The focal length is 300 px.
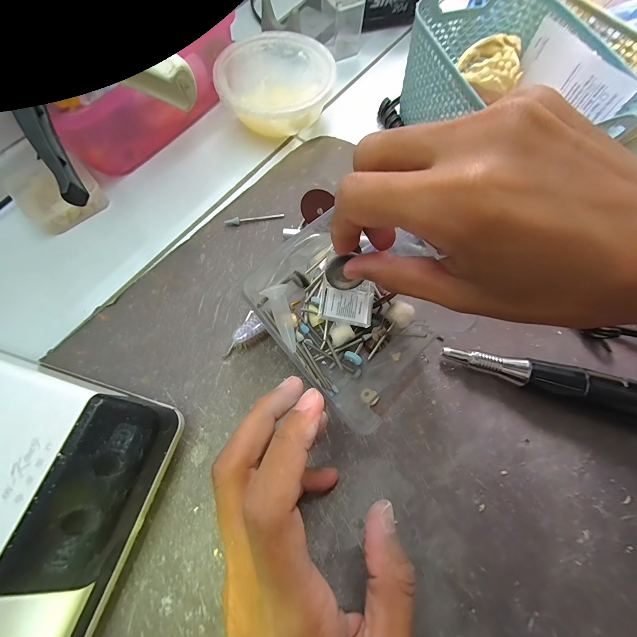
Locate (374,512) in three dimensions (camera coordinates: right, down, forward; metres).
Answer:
(0.026, 0.089, 0.138)

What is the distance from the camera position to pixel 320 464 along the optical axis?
0.188 m

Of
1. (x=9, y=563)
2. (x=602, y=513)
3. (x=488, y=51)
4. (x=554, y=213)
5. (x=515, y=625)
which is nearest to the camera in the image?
(x=554, y=213)

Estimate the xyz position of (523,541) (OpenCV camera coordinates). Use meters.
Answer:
(0.121, 0.131, 0.177)

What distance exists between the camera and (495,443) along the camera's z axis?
19.6 centimetres

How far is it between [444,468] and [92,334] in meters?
0.253

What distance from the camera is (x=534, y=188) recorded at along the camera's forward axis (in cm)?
8.9

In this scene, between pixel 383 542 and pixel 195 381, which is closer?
pixel 383 542

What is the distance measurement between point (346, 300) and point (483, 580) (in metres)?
0.177

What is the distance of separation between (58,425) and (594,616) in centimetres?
29.1

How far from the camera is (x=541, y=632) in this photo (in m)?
0.162

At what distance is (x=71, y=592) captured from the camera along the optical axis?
122 millimetres

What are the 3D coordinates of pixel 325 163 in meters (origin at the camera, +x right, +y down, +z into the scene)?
(0.006, -0.140, 0.273)

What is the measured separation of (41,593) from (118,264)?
0.693 ft

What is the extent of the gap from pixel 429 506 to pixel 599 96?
1.014 feet

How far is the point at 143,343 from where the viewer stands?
0.211m

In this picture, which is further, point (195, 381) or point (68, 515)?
point (195, 381)

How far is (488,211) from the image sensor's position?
90mm

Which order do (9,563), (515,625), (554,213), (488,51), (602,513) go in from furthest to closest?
(488,51) → (602,513) → (515,625) → (9,563) → (554,213)

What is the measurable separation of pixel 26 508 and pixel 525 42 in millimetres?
451

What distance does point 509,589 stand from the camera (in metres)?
0.169

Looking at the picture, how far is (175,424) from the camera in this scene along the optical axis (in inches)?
6.50
